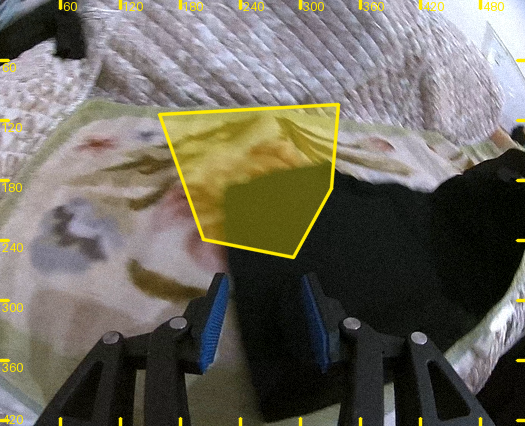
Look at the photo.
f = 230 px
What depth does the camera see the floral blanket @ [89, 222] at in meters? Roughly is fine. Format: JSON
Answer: {"answer_m": 0.16}
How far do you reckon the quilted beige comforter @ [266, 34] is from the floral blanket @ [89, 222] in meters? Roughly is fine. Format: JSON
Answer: {"answer_m": 0.46}
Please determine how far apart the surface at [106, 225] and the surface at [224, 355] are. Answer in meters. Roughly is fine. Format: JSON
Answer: {"answer_m": 0.14}
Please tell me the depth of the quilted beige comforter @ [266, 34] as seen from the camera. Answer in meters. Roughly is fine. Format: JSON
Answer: {"answer_m": 0.37}
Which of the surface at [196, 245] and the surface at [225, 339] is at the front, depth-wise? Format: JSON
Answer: {"answer": "surface at [225, 339]"}
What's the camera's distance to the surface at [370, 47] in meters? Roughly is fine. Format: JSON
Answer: {"answer_m": 0.37}
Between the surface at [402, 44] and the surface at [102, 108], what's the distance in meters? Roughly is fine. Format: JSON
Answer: {"answer_m": 0.65}
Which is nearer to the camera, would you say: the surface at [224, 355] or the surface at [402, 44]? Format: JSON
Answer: {"answer": "surface at [224, 355]"}
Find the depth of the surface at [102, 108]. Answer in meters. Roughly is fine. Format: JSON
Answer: {"answer_m": 0.32}
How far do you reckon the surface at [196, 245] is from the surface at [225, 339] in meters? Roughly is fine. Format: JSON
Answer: {"answer_m": 0.08}
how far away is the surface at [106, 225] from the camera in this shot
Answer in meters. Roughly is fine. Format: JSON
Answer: {"answer_m": 0.17}
